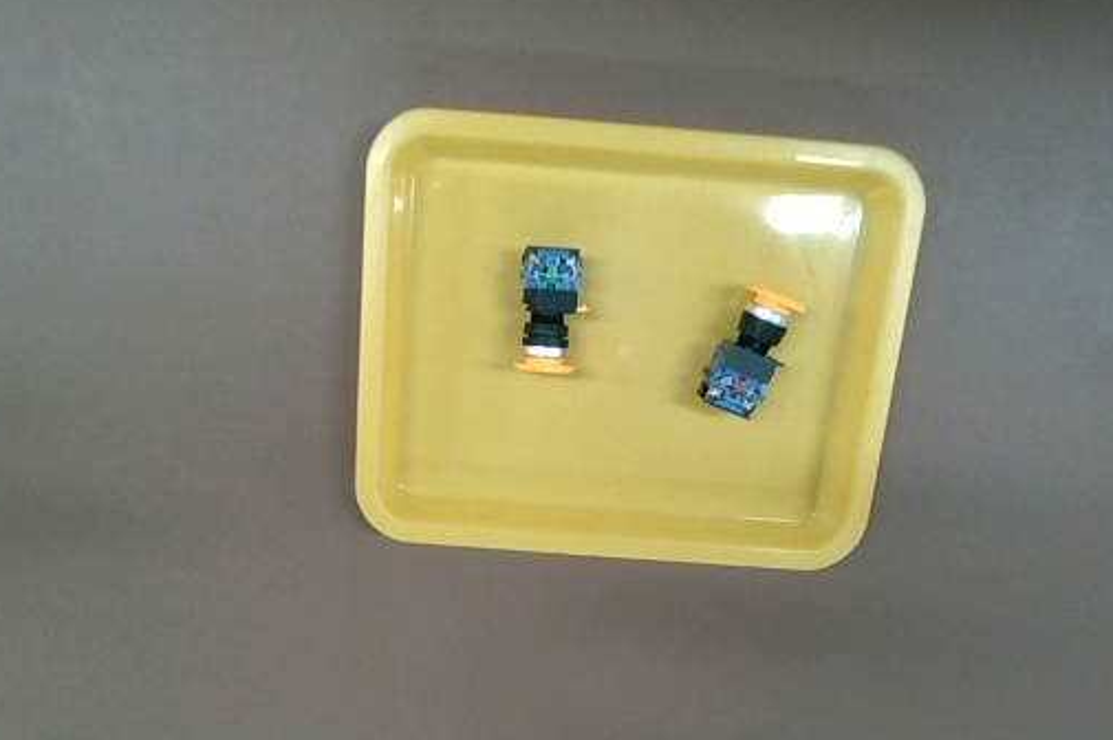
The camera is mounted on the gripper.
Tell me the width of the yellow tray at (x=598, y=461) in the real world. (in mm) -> Roughly 335 millimetres.
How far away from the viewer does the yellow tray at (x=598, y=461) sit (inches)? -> The camera is 22.6 inches from the yellow tray at (x=598, y=461).
